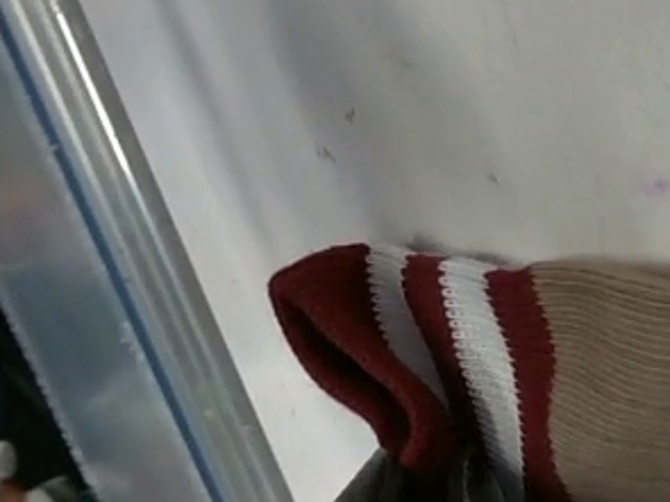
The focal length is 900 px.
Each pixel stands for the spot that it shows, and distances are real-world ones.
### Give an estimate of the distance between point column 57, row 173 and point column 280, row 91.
19.2 cm

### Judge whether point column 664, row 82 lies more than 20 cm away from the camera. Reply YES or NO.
NO

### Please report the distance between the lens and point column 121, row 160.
27.6 cm

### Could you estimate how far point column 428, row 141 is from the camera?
13.3 cm

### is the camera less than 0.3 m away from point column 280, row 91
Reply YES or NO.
YES

